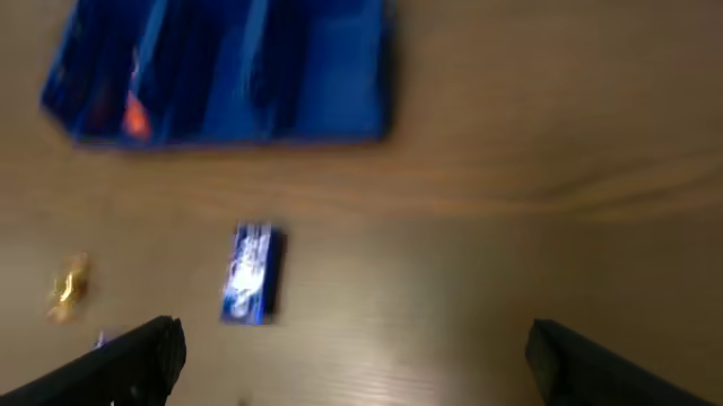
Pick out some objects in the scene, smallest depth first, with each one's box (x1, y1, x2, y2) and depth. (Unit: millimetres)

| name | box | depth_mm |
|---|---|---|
| small blue box | [220, 223, 284, 325] | 282 |
| orange object | [123, 92, 151, 141] | 337 |
| gold wrapped candy | [47, 254, 89, 324] | 340 |
| blue divided tray | [42, 0, 390, 149] | 380 |

